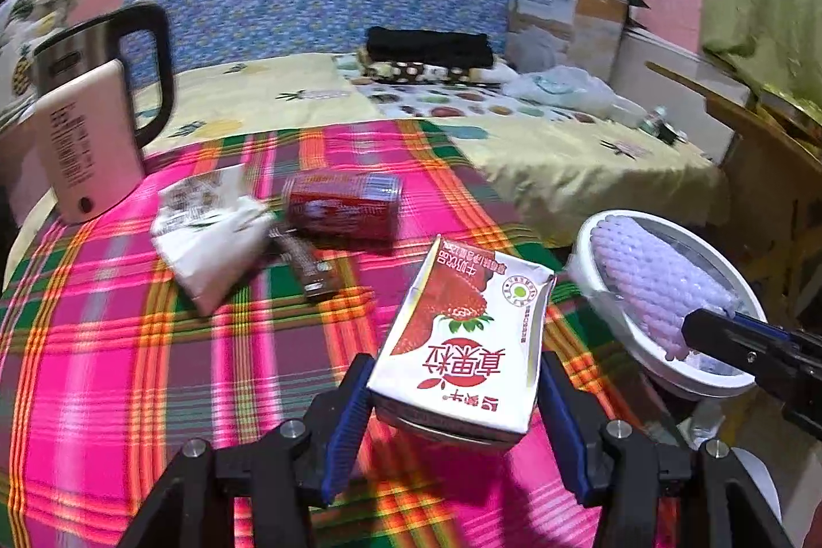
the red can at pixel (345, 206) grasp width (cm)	5
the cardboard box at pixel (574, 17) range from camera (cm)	95
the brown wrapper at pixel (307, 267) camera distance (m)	0.23
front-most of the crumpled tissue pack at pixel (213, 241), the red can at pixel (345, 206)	crumpled tissue pack
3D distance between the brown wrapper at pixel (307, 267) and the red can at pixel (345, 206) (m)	0.05
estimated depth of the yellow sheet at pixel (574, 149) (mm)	742
